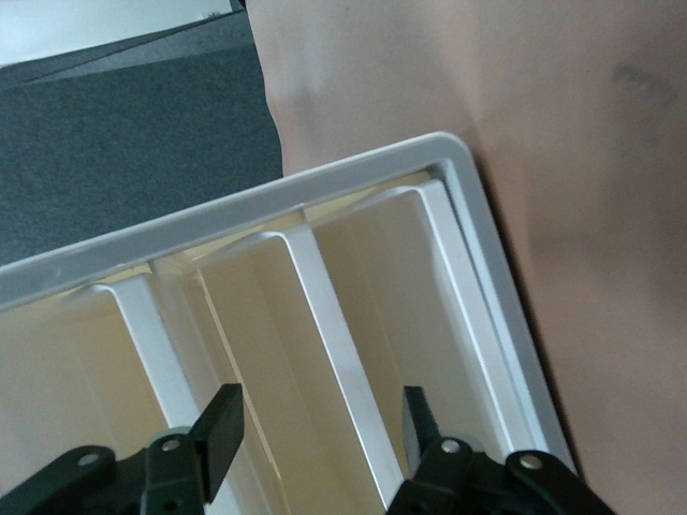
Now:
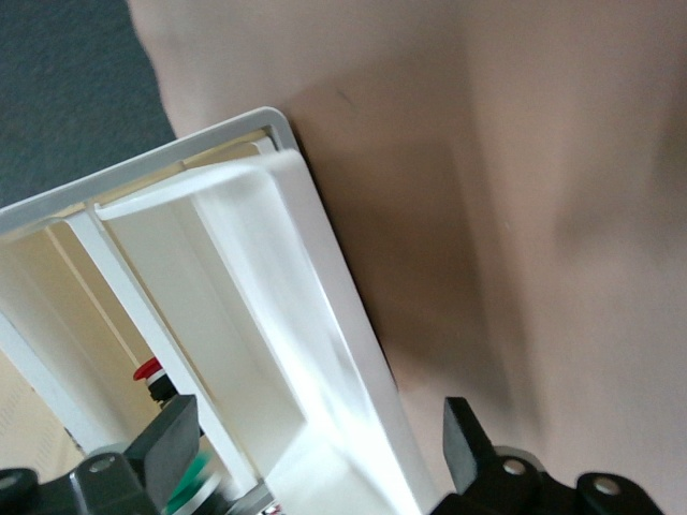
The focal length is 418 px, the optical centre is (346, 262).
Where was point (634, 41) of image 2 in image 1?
out of view
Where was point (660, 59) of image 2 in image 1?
out of view
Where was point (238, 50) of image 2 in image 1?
[393, 73]
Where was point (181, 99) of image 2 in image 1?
[305, 165]
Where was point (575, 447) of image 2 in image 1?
out of view
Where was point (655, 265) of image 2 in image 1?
out of view
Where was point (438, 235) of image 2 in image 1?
out of view
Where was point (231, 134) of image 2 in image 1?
[383, 170]
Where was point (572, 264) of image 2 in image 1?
out of view
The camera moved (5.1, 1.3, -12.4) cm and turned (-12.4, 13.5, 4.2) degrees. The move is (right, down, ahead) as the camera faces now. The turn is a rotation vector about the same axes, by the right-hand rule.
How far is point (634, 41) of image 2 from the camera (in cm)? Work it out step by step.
Same point in image 1: out of view, so can't triangulate
Estimated depth ≈ 11.4 cm
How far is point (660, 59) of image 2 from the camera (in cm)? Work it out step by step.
Same point in image 1: out of view, so can't triangulate
Estimated depth ≈ 11.1 cm
